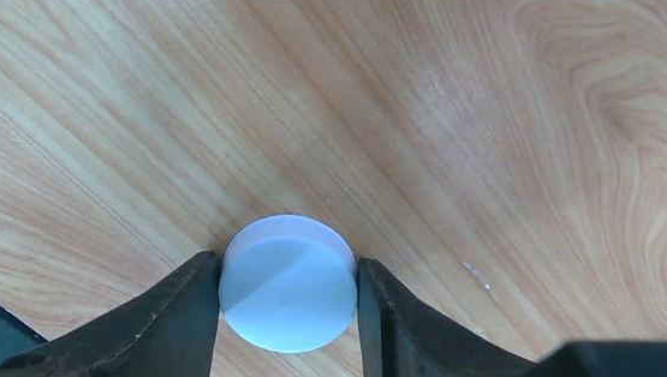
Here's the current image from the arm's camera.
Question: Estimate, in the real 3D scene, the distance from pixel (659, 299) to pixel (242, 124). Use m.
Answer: 0.133 m.

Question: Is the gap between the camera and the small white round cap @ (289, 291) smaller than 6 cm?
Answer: No.

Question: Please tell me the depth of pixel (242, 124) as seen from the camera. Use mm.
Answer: 133 mm.

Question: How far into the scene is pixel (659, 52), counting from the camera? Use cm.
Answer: 12.8 cm.

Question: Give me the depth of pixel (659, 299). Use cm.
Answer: 15.7 cm.

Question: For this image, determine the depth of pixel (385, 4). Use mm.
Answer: 122 mm.

